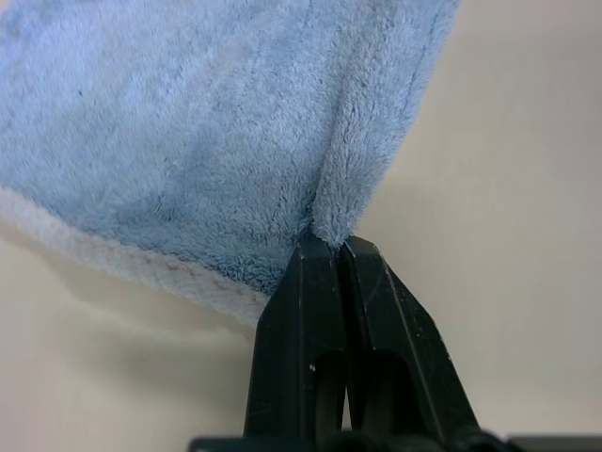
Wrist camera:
Query: From this vantage point, how far off is the spot at pixel x=367, y=60?
1. 0.048 m
2. 0.068 m
3. 0.097 m
Result: 3.
Query: What's the range from the camera to the spot at pixel x=348, y=162?
1. 0.092 m
2. 0.191 m
Result: 1.
Query: For the spot at pixel x=288, y=189 and the spot at pixel x=7, y=213, whose distance to the camera is larger?
1. the spot at pixel x=288, y=189
2. the spot at pixel x=7, y=213
Result: 2.
